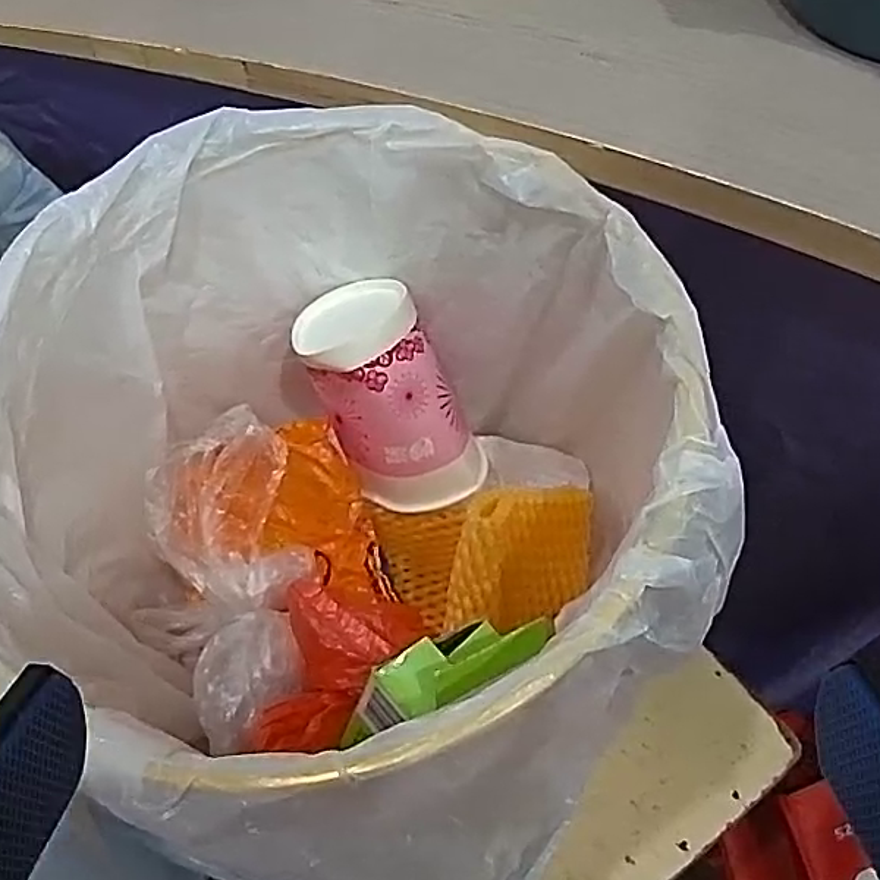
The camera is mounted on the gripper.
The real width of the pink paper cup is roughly 0.049 metres.
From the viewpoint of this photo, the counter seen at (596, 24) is 0.351 metres away.
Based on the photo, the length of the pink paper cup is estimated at 0.087 metres.
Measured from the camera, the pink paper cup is 0.356 metres away.
